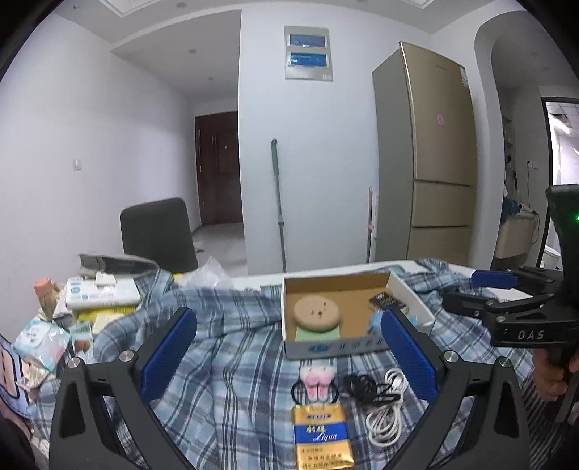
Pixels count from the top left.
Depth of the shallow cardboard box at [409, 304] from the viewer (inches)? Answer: 14.6 inches.
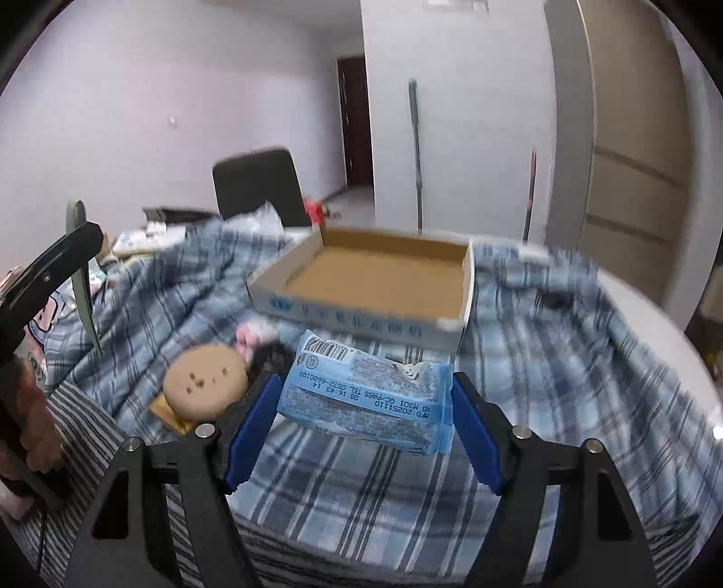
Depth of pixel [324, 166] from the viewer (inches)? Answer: 131.6 inches.
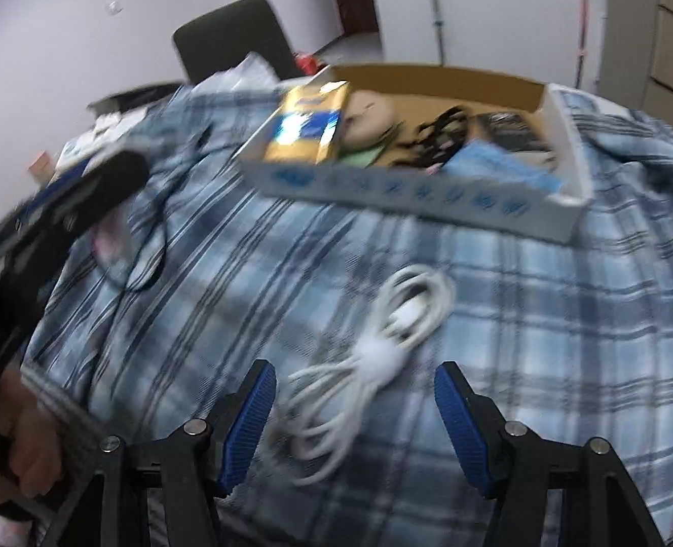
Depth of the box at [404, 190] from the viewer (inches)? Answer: 7.2 inches.
